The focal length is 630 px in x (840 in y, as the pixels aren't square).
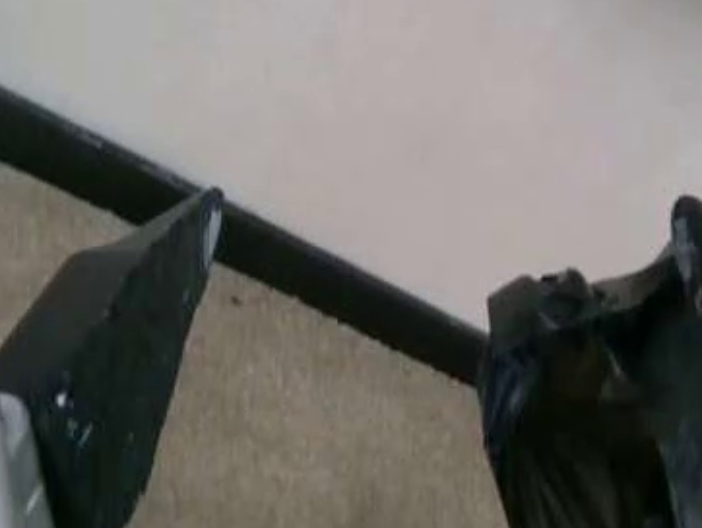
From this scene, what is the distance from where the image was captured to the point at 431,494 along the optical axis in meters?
0.560

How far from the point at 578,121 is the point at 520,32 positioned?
0.083 metres

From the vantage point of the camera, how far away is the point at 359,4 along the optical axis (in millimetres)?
488

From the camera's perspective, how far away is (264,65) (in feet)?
1.688

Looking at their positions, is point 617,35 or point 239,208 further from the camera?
point 239,208

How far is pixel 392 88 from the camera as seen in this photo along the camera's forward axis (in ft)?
1.703

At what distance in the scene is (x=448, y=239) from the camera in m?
0.585

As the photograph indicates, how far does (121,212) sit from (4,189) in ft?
0.296

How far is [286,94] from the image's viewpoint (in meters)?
0.526

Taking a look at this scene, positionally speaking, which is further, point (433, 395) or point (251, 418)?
point (433, 395)

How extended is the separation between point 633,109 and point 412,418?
28.9 cm

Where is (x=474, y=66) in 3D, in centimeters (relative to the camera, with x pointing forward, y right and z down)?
(50.7, 10.2, -12.1)

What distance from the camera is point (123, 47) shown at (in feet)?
1.681

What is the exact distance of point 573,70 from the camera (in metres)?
0.503

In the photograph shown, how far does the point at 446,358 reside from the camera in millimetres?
643

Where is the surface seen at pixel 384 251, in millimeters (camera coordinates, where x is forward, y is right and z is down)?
(594, 34, -9)

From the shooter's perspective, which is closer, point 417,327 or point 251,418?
point 251,418

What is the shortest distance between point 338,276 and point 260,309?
7.5 cm

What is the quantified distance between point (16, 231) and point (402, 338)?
346 mm

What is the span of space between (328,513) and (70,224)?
282 millimetres

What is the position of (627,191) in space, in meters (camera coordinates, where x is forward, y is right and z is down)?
(0.552, 0.251, -0.049)
